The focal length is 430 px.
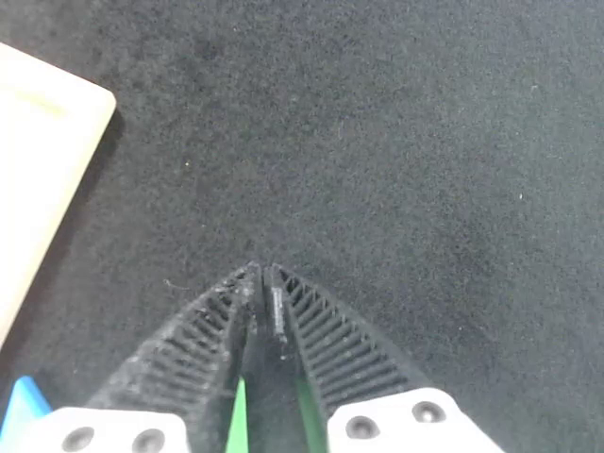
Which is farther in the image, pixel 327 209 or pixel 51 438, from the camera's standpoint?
pixel 327 209

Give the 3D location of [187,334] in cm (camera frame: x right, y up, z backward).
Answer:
(-2.5, -2.6, -9.8)

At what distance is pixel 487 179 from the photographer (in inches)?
6.86

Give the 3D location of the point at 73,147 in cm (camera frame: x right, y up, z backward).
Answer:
(-7.0, 2.3, -13.5)

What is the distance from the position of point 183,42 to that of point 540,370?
0.18m

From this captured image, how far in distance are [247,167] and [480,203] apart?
0.09 meters

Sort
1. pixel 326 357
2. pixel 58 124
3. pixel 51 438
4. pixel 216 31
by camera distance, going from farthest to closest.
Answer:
pixel 216 31
pixel 58 124
pixel 326 357
pixel 51 438

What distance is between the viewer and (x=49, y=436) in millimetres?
71

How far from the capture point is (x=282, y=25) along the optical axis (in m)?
0.16

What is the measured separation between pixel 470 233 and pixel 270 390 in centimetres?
9.6

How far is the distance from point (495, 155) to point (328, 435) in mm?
143

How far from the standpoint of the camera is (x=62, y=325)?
129 millimetres

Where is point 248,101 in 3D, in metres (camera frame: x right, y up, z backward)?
(-0.017, 0.042, -0.153)

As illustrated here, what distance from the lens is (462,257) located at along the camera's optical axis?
0.545ft

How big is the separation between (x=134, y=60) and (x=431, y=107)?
11.3 cm

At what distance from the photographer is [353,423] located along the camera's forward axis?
7.6cm

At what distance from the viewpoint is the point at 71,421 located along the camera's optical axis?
2.90 inches

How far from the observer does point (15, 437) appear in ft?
0.38

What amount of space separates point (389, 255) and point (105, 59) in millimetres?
119

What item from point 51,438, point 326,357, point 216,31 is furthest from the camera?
point 216,31

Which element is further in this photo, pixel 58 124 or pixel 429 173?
pixel 429 173

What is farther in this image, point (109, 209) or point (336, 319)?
point (109, 209)

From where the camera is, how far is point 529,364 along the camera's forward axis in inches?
6.55
